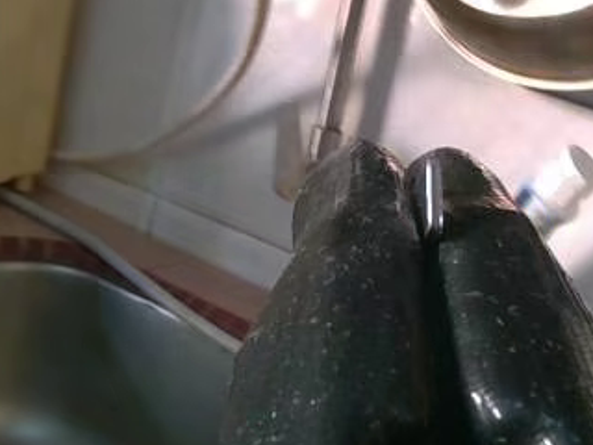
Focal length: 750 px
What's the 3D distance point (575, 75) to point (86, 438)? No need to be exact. 0.45 m
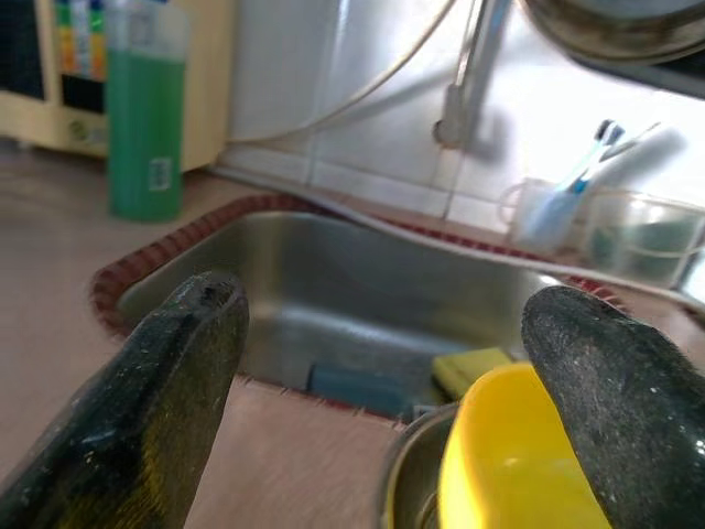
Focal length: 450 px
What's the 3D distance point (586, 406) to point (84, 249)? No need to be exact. 0.35 m
